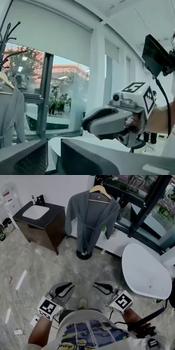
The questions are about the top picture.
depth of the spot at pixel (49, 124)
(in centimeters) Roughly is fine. The spot at pixel (49, 124) sits about 139 centimeters away.
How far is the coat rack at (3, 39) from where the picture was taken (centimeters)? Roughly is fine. 52 centimeters, roughly.
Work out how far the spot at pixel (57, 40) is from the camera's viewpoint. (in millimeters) Somewhere near 1321 millimeters.
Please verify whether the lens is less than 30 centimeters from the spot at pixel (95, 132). Yep
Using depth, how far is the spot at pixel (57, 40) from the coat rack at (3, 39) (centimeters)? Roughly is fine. ~89 centimeters
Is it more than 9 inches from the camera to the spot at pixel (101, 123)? Nope
